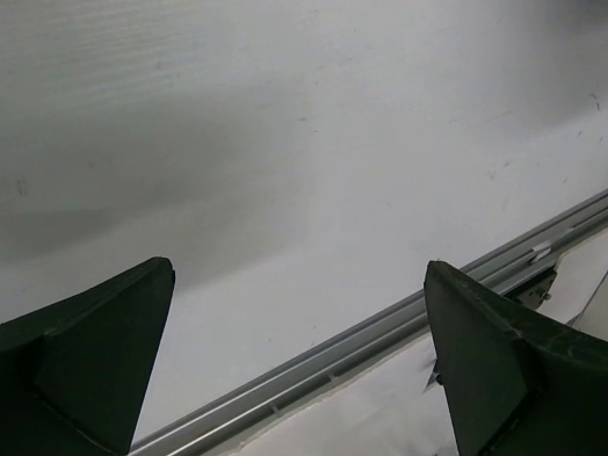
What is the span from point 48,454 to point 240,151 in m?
0.154

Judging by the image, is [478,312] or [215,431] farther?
[215,431]

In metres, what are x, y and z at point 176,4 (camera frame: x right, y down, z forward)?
(-0.046, -0.081, 0.163)

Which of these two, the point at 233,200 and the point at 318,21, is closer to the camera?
the point at 318,21

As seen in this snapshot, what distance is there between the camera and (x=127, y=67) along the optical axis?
16.7cm

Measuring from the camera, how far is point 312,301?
319 mm

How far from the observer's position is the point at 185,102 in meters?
0.187

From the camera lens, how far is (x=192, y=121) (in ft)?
0.633

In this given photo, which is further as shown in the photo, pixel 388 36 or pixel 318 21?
pixel 388 36

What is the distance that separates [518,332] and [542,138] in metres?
0.335

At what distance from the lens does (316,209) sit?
0.875 feet

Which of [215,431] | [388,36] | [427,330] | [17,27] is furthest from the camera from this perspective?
[427,330]

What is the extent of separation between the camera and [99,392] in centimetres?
10.2

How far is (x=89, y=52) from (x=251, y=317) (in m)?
0.183

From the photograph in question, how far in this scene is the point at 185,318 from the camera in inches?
10.18

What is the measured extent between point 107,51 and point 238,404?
27.7 centimetres

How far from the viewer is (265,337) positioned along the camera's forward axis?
0.311 metres

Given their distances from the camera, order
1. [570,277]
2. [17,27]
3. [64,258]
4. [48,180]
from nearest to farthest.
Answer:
[17,27] < [48,180] < [64,258] < [570,277]

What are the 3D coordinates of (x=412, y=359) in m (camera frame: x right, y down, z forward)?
(0.113, 0.136, 0.472)

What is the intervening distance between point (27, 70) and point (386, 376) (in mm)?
410

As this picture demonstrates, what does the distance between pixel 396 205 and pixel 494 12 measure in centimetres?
13.0

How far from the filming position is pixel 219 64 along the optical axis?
0.185 metres

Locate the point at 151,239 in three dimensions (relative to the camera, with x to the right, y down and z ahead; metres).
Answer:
(-0.072, 0.005, 0.216)
